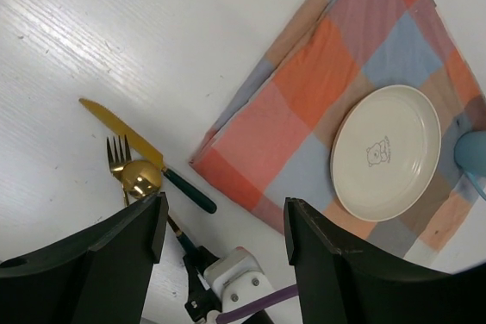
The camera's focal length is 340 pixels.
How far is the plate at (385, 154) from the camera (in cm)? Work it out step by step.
Physical size ~ 19.9 cm
Opposite edges: (354, 215), (417, 90)
Apparent size = sqrt((417 - 354)**2 + (215 - 90)**2) = 140 px
Distance from the camera = focal length * physical size / apparent size = 340 * 19.9 / 140 = 48.3 cm
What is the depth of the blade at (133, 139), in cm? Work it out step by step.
Physical size ~ 10.8 cm
Opposite edges: (82, 98), (164, 164)
Apparent size = sqrt((164 - 82)**2 + (164 - 98)**2) = 105 px
Distance from the camera = focal length * physical size / apparent size = 340 * 10.8 / 105 = 35.0 cm
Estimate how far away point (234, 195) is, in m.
0.421
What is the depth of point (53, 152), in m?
0.342
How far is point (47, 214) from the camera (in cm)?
35.3
